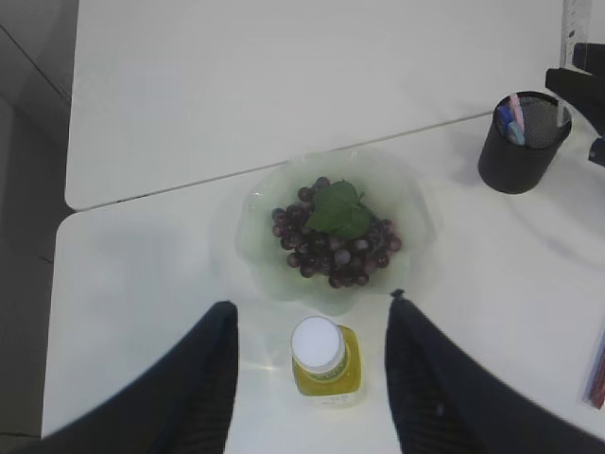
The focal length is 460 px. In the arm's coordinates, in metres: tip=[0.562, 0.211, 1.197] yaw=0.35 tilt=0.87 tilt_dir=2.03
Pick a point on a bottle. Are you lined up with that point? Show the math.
Bottle: at (326, 363)
Going straight down, the gripper lands at: (358, 434)
Offset right in the picture ≈ -0.016 m
Offset up in the picture ≈ 0.036 m
Picture right, in the arm's axes = (cos(yaw), sin(yaw)) = (cos(0.35), sin(0.35)) = (0.939, 0.343)
Picture up, in the arm's axes = (-sin(yaw), cos(yaw)) = (-0.343, 0.939)
Move = offset right · picture right + offset up · picture up = -0.016 · (0.939, 0.343) + 0.036 · (-0.343, 0.939) = (-0.027, 0.028) m
Target = tip + move = (0.562, 0.211) + (-0.027, 0.028) = (0.535, 0.239) m
Distance to move = √((-0.027)² + 0.028²) = 0.039 m
Lined up (within 0.02 m)? 0.039 ≥ 0.02, so no
